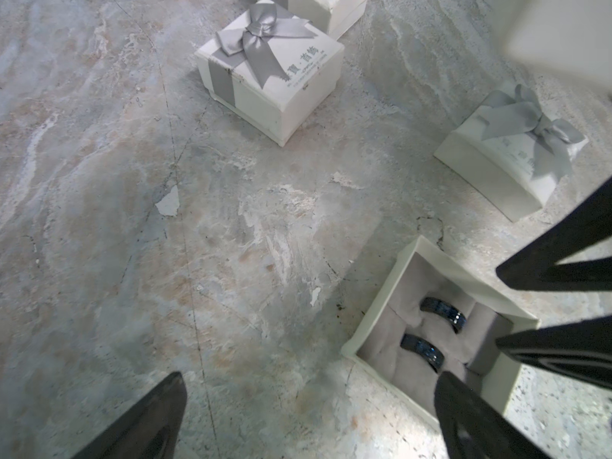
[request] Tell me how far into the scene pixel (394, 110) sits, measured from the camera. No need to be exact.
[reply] 21 cm
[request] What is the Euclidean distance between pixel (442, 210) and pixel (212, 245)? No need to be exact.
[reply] 16 cm
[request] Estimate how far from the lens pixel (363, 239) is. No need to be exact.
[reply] 17 cm
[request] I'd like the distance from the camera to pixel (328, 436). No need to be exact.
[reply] 13 cm
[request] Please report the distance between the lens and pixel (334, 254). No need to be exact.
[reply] 17 cm
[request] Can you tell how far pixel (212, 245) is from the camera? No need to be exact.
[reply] 17 cm
